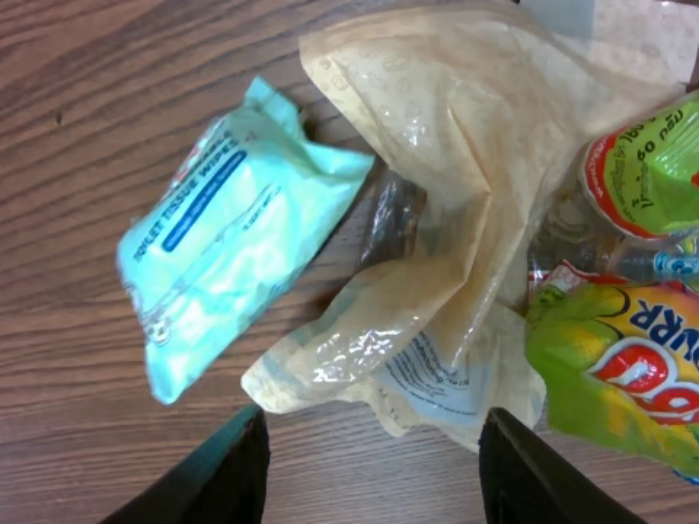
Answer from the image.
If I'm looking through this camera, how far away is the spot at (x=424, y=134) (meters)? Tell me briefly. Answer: 0.151 m or so.
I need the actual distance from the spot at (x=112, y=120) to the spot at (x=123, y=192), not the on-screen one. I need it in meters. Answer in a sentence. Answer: I'd say 0.033 m.
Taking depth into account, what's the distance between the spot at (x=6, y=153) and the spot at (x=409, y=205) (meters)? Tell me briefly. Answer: About 0.192 m, straight-line.
